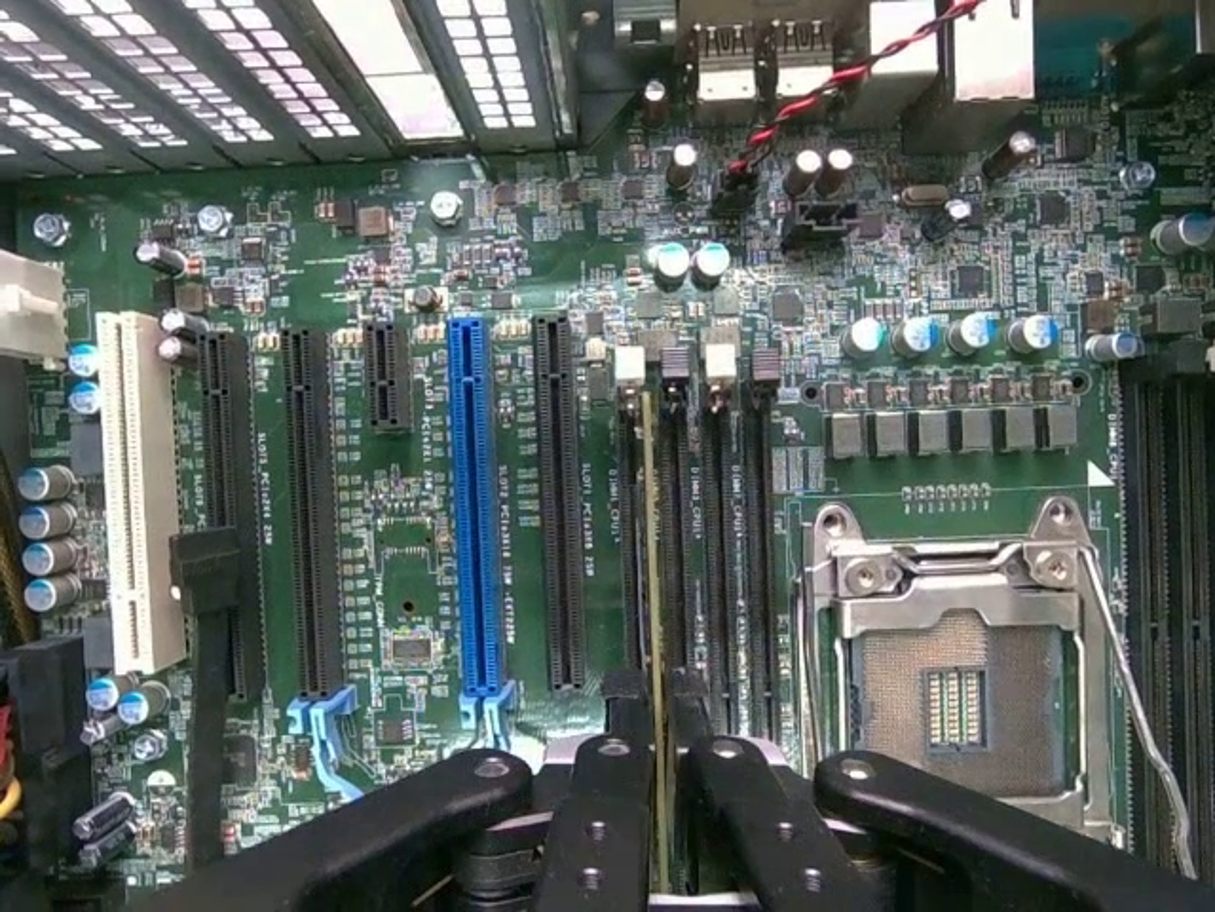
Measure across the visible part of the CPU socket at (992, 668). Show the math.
Actual size ≈ 7.6 cm
Edges: (801, 671), (1107, 667)
Size in the image = √((1107 − 801)² + (671 − 667)²) = 306 px
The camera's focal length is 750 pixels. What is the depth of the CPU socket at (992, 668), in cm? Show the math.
Distance from the camera = focal length × actual size ÷ size in the image = 750 × 7.6 ÷ 306 = 18.6 cm
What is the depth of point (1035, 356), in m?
0.185
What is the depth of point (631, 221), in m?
0.187
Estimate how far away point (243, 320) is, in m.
0.189
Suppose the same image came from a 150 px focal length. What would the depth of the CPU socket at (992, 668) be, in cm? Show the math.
Distance from the camera = focal length × actual size ÷ size in the image = 150 × 7.6 ÷ 306 = 3.7 cm
